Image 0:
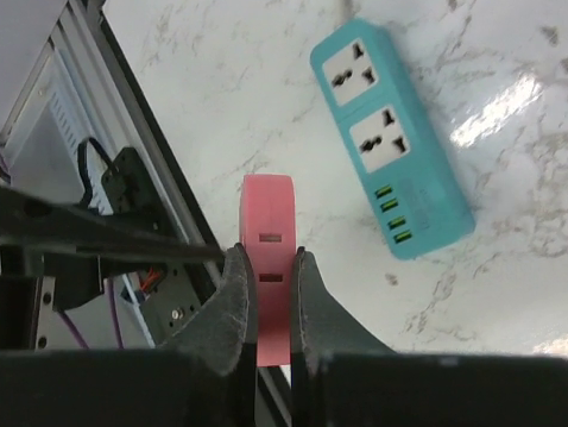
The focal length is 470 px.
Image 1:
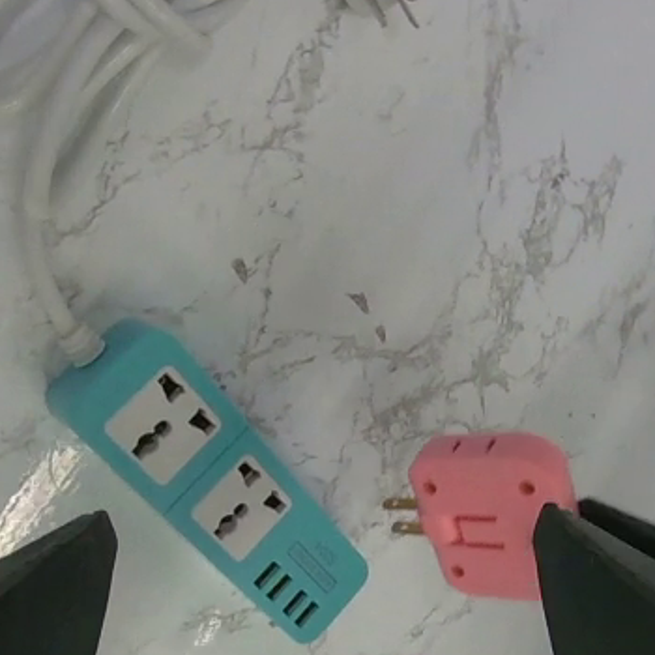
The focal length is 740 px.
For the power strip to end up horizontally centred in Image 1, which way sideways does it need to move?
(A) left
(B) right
(B) right
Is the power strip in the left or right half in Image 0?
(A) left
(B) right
(B) right
